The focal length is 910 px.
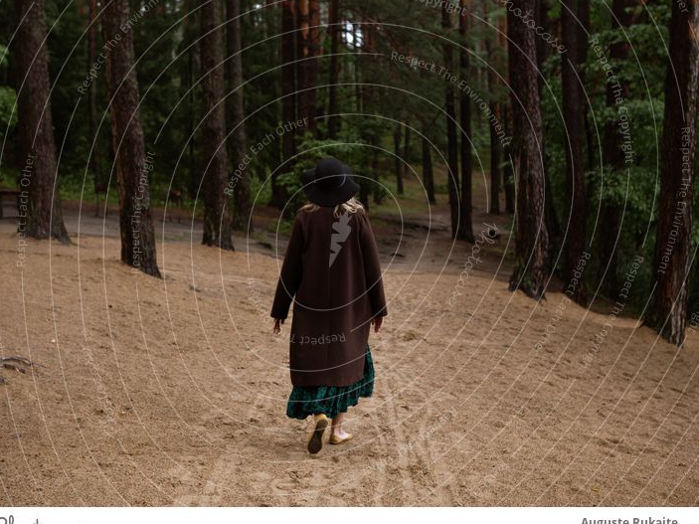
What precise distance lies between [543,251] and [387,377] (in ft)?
24.1

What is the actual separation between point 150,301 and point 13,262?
7.28 feet

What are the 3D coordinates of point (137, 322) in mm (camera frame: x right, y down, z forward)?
(-2769, 793, 11840)

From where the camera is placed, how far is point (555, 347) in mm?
13765

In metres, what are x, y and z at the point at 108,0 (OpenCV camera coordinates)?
(-3.78, -4.11, 14.24)

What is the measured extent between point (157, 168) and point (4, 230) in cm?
1611

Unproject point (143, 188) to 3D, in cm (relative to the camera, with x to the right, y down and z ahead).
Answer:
(-327, -117, 1441)

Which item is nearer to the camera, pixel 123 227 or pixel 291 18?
pixel 123 227

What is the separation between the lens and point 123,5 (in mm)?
14589

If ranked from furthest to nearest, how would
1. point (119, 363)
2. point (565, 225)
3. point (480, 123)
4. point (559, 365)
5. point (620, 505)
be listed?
point (480, 123)
point (565, 225)
point (559, 365)
point (119, 363)
point (620, 505)

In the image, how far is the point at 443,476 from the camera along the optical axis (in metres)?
7.24

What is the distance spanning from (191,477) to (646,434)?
17.6 ft

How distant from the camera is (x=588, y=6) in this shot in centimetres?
2270

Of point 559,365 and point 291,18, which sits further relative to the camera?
point 291,18

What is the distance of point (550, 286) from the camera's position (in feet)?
73.2

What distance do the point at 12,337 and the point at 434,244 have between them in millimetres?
21254

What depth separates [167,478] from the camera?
6645 millimetres

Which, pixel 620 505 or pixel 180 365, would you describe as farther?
pixel 180 365

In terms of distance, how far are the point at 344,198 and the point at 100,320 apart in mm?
5300

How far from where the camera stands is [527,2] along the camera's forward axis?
16.3m

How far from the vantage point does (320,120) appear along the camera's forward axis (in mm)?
30327

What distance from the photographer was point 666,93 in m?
15.4

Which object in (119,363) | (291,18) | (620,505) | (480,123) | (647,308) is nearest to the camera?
(620,505)
